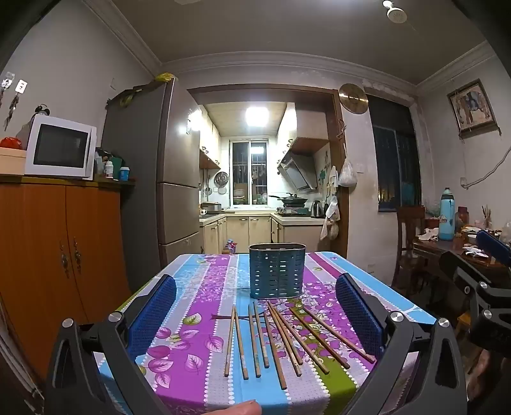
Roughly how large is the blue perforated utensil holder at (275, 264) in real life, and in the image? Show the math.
Physical size: about 15.4 cm
Edges: (277, 243), (278, 298)
Size in the image = sqrt((278 - 277)^2 + (298 - 243)^2) = 55 px
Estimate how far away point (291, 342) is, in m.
0.308
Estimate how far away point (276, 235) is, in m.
2.430
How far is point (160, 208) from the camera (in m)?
1.005
